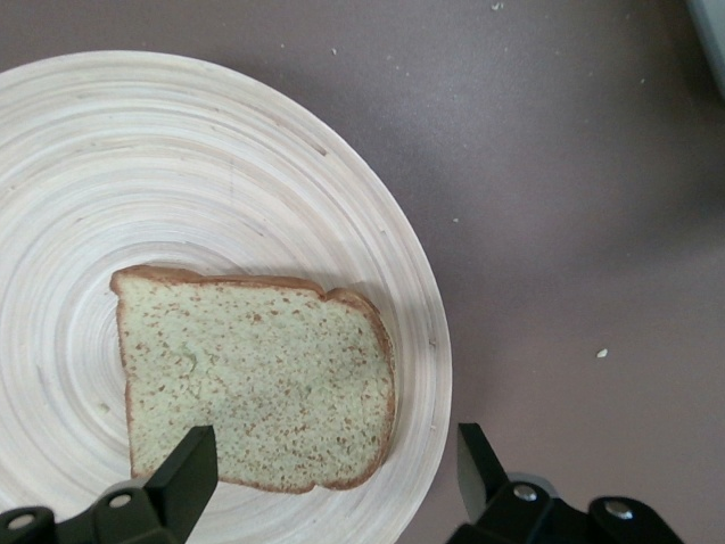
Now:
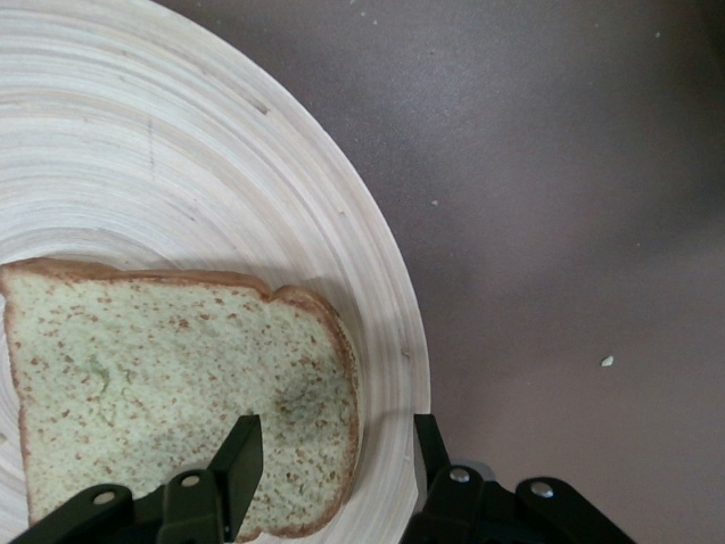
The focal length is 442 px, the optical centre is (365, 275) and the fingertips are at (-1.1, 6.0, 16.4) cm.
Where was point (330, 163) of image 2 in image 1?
[374, 193]
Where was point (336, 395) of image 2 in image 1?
[377, 375]
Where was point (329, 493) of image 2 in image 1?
[371, 453]
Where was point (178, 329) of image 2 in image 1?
[252, 322]
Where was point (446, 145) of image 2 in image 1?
[465, 172]
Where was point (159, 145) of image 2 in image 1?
[238, 177]
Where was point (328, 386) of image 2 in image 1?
[371, 367]
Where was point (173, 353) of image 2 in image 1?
[248, 341]
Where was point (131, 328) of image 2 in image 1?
[215, 321]
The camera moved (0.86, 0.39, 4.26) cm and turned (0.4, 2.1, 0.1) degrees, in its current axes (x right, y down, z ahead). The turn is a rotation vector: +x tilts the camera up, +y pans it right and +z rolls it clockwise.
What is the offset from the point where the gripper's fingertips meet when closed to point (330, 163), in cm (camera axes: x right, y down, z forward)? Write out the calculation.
In image 1: (374, 193)
Lens distortion: small
With the camera's turn undone = (374, 193) rotated by (-0.4, -2.1, -0.1) degrees = (358, 196)
Shift in y = 196 - 163 = 33 px
Pixels from centre = 196 - 275 = -79 px
Depth = (focal length * move down - pixels from centre * move ahead) / shift = (442 * 0.39 - (-79) * 4.26) / 33 = (172.38 - (-336.54)) / 33 = 508.92 / 33 = 15.4 cm
Right of the camera = (x - centre x) * depth / focal length = (330 - 365) * 15.4 / 442 = -1.2 cm
Down from the camera = (y - centre y) * depth / focal length = (163 - 275) * 15.4 / 442 = -3.9 cm
Offset = (right, down, depth) - fingertips = (-1.2, -3.9, 15.4) - (-1.1, 6.0, 16.4) = (-0.1, -9.9, -1.0) cm
Is that point where the fingertips would close? no
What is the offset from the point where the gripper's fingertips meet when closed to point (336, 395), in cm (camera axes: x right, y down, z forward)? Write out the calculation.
In image 1: (377, 375)
Lens distortion: small
With the camera's turn undone = (377, 375) rotated by (-0.4, -2.1, -0.1) degrees = (361, 378)
Shift in x = 361 - 336 = 25 px
Pixels from centre = 361 - 365 = -4 px
Depth = (focal length * move right - pixels from centre * move ahead) / shift = (442 * 0.86 - (-4) * 4.26) / 25 = (380.12 - (-17.04)) / 25 = 397.16 / 25 = 15.9 cm
Right of the camera = (x - centre x) * depth / focal length = (336 - 365) * 15.9 / 442 = -1.0 cm
Down from the camera = (y - centre y) * depth / focal length = (395 - 275) * 15.9 / 442 = 4.3 cm
Offset = (right, down, depth) - fingertips = (-1.0, 4.3, 15.9) - (-1.1, 6.0, 16.4) = (0.1, -1.7, -0.5) cm
Is that point where the fingertips would close? maybe
